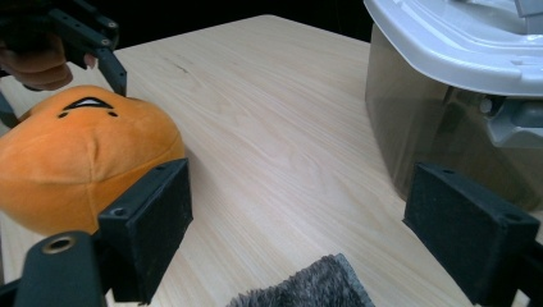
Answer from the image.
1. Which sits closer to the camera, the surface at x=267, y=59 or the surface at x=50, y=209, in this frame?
the surface at x=50, y=209
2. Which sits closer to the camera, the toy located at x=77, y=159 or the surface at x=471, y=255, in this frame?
the surface at x=471, y=255
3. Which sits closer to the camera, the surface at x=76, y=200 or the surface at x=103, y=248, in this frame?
the surface at x=103, y=248
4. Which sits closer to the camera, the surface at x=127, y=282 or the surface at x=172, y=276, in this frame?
the surface at x=127, y=282
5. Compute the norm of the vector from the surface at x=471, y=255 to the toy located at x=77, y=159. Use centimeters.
roughly 18.5 cm
